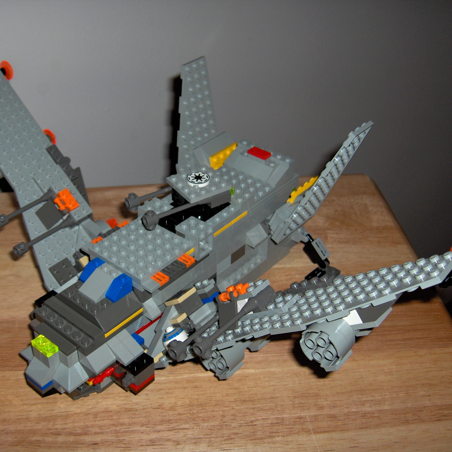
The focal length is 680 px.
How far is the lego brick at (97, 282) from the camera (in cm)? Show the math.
Edge pixels: (110, 265), (88, 297)
Real size ~ 2.4 cm
Apparent size = sqrt((110 - 88)**2 + (297 - 265)**2) = 39 px
Depth = focal length * real size / apparent size = 680 * 2.4 / 39 = 41.8 cm
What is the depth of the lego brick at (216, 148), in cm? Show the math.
Edge pixels: (201, 164), (236, 142)
Real size ~ 3.3 cm
Apparent size = sqrt((236 - 201)**2 + (164 - 142)**2) = 41 px
Depth = focal length * real size / apparent size = 680 * 3.3 / 41 = 54.7 cm
